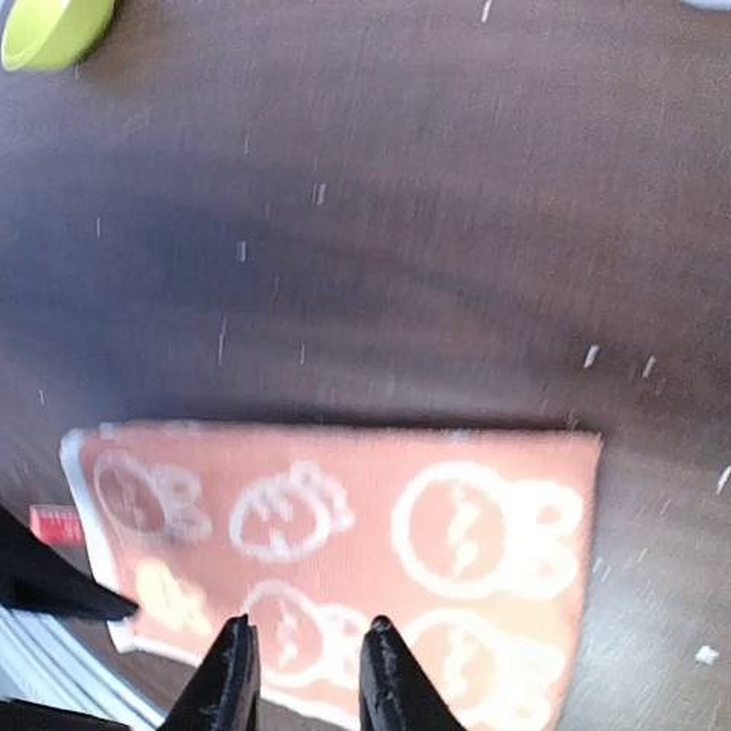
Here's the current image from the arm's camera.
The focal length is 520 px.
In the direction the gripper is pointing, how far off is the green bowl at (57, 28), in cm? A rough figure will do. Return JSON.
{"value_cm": 29}
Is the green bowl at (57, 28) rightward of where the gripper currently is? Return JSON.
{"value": false}
